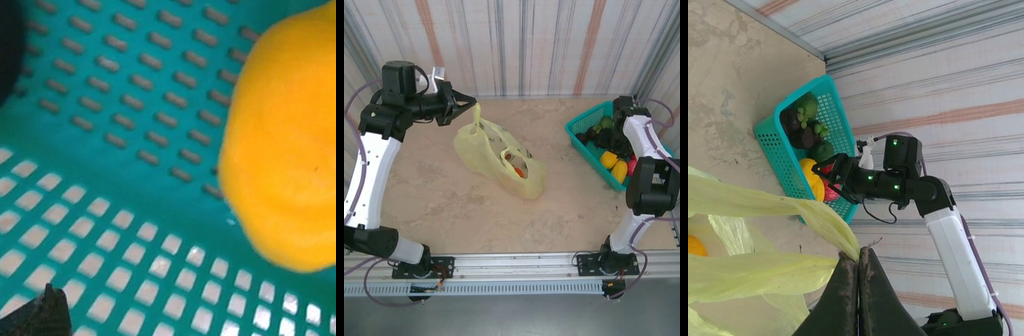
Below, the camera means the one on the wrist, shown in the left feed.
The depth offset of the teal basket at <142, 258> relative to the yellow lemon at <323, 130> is 0.055 m.
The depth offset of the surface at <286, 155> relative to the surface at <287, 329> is -0.046 m.
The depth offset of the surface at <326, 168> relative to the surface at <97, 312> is -0.030 m.
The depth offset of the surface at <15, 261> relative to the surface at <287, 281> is -0.034 m.
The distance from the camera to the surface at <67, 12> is 0.184 m.
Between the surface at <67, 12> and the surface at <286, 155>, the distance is 0.109 m.
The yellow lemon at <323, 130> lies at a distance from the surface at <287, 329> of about 0.087 m.
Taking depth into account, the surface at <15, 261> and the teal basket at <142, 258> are 0.042 m apart.
